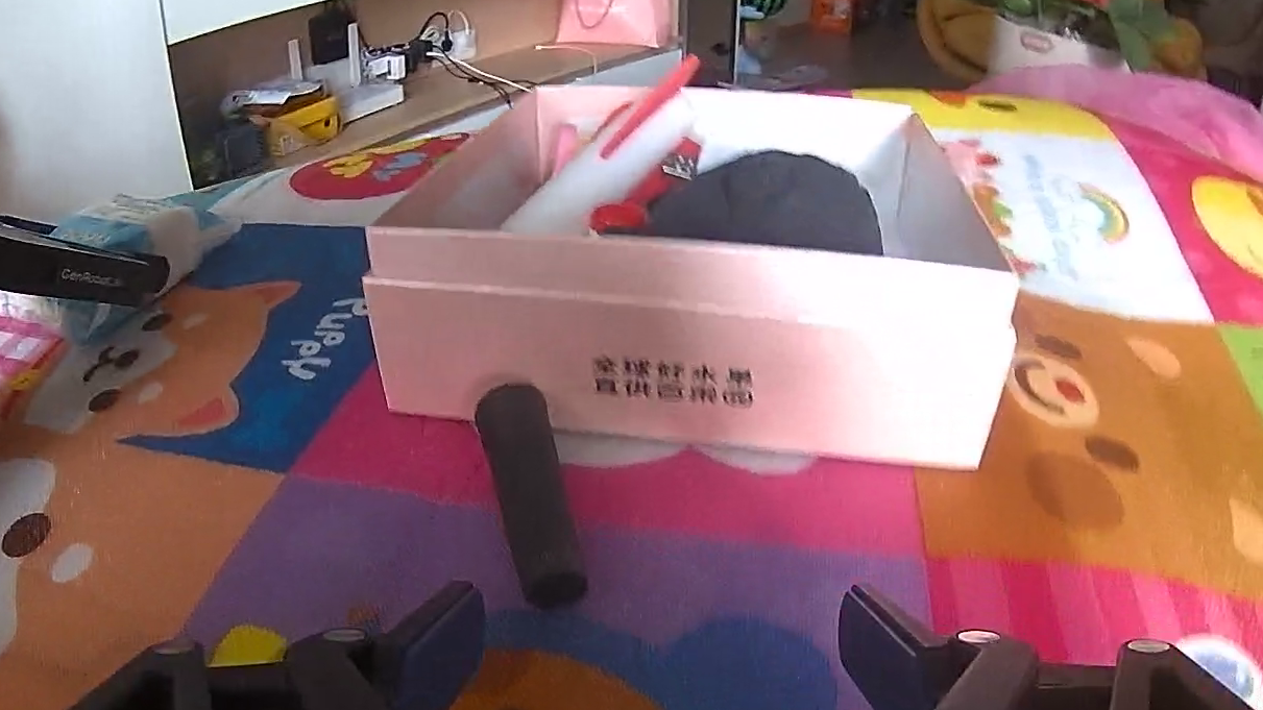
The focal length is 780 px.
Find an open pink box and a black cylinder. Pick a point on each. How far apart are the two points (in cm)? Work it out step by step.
Open pink box: pixel (690, 346), depth ≈ 22.5 cm
Black cylinder: pixel (534, 497), depth ≈ 20.5 cm
Offset across the image ≈ 5.9 cm
Depth offset = 22.5 - 20.5 = 2.0 cm
Straight-line distance = √(offset across the image² + depth offset²) = √(5.9² + 2.0²) = 6.2 cm
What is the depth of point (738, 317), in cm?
21.8
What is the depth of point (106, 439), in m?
0.243
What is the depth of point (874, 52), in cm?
324.5
